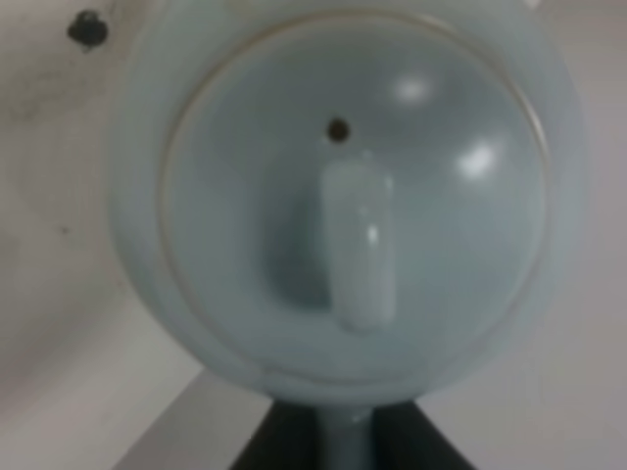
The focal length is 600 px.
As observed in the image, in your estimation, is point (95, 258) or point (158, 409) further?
point (158, 409)

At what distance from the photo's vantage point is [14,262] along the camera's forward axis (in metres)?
0.18

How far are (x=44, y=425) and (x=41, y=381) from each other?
0.094ft

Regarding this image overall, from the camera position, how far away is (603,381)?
1.229 feet

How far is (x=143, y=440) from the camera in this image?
31.8 centimetres

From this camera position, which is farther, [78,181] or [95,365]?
[95,365]

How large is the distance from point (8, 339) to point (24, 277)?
25mm

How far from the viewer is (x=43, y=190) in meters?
0.17

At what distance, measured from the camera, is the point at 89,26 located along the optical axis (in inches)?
6.11

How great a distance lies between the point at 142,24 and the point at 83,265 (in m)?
0.08

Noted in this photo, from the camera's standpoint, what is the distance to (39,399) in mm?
227

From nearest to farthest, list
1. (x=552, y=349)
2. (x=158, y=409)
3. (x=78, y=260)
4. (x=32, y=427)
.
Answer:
(x=78, y=260)
(x=32, y=427)
(x=158, y=409)
(x=552, y=349)

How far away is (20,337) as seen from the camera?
200 millimetres

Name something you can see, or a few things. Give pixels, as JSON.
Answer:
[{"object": "blue porcelain teapot", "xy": [353, 196]}]

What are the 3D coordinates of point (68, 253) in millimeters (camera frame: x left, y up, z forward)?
(80, -5, 195)

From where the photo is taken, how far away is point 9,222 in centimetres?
17.0

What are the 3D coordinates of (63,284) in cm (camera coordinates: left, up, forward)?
(8.5, -1.6, 20.1)

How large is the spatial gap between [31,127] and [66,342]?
9.3 cm
